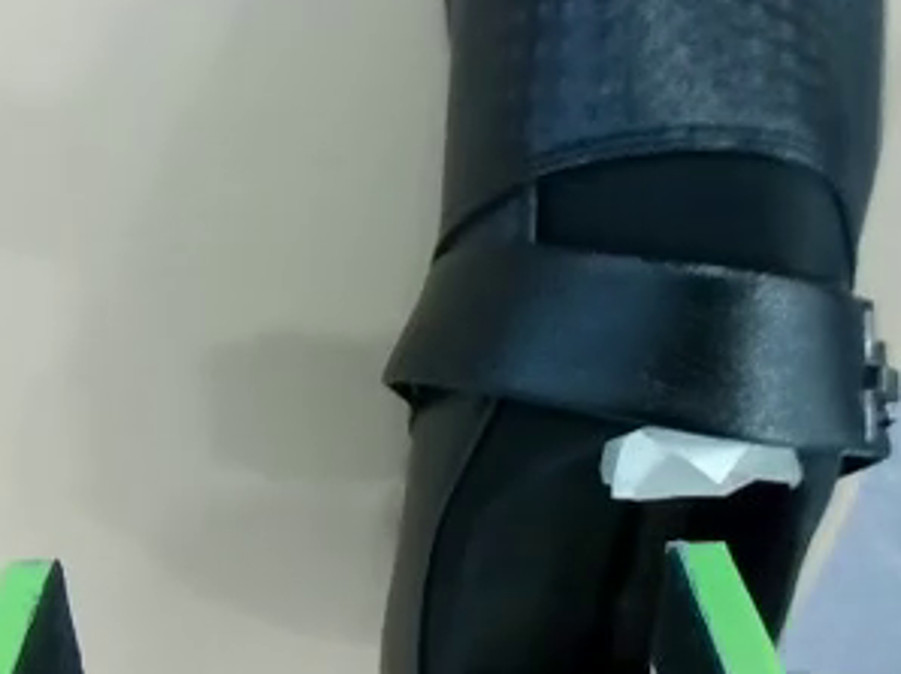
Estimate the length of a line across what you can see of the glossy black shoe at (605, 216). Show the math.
Real size ≈ 6.7 cm
Edges: (444, 215), (861, 219)
Size in the image = √((861 - 444)² + (219 - 215)²) = 417 px
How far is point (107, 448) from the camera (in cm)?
24.8
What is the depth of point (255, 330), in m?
0.238
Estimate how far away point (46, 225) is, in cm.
23.2
